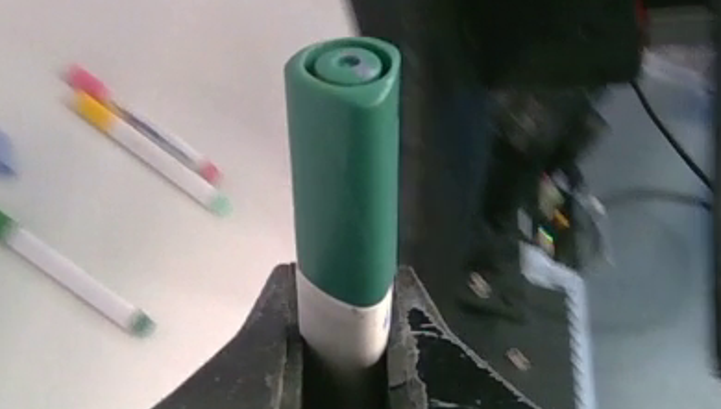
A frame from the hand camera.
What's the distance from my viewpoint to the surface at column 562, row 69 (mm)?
197 mm, roughly.

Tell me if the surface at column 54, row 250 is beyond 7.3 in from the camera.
yes

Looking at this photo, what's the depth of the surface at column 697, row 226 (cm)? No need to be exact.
It's 65 cm away.

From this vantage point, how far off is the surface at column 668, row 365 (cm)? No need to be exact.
I'd estimate 54 cm.

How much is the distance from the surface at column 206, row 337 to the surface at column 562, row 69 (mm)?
About 299 mm apart.

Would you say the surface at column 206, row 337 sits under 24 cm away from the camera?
no

